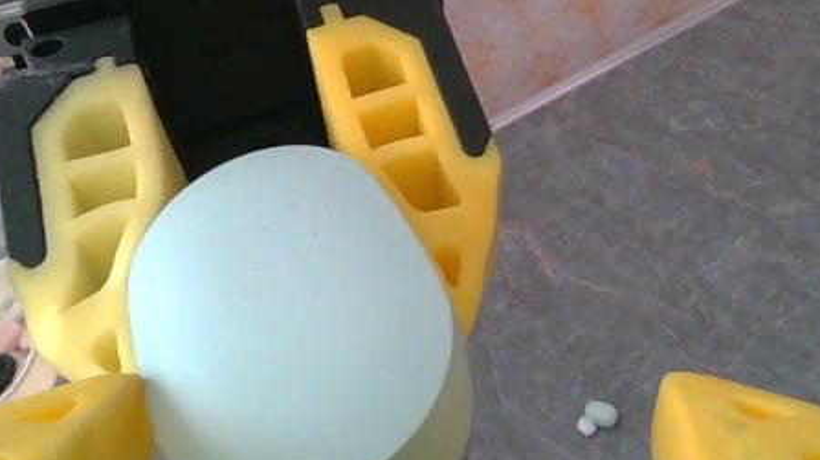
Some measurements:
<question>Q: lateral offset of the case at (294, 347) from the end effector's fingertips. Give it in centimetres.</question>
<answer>1.3 cm left</answer>
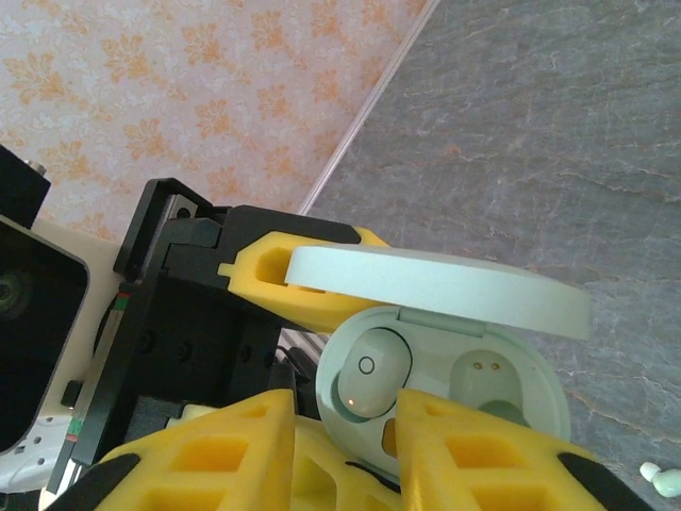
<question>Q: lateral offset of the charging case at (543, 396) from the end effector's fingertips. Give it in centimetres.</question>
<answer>4.1 cm right</answer>
